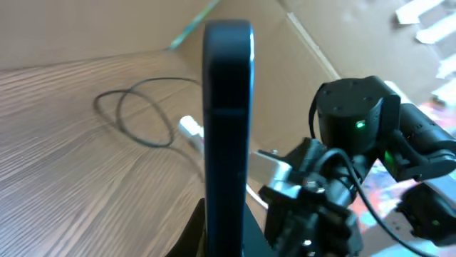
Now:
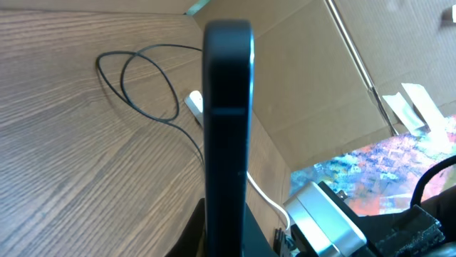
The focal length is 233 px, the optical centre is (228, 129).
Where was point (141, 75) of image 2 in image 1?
[135, 109]
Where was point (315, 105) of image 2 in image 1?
[299, 113]
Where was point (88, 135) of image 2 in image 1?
[96, 167]
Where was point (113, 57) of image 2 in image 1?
[108, 96]
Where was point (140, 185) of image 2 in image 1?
[147, 207]
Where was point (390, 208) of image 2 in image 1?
[388, 200]
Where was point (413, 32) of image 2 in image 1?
[371, 36]
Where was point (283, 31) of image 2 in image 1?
[257, 51]
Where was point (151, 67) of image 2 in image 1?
[143, 100]
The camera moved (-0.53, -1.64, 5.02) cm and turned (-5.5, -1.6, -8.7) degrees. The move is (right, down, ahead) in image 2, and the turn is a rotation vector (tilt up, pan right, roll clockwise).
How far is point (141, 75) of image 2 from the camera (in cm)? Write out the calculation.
Match in image 1: (135, 109)
Lens distortion: small
Corrected for the turn = (135, 109) rotated by (5.5, 1.6, 8.7) degrees = (147, 73)
Disparity in x = 147 - 141 = 6 px, too small to triangulate
Estimated depth ≈ 52.5 cm
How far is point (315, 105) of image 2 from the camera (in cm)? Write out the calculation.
Match in image 1: (299, 113)
Lens distortion: small
Corrected for the turn = (299, 113) rotated by (5.5, 1.6, 8.7) degrees = (310, 102)
Disparity in x = 310 - 315 = -5 px, too small to triangulate
Estimated depth ≈ 94.3 cm
